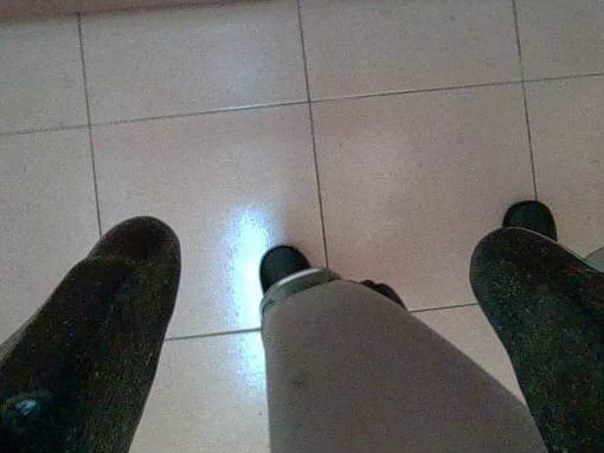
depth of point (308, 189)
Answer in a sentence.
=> It's about 62.4 cm away.
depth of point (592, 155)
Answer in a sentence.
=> It's about 63.3 cm away.
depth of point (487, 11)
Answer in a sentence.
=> It's about 61.7 cm away.
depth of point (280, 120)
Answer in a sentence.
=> It's about 61.5 cm away.
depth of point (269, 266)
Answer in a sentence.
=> It's about 61.9 cm away.
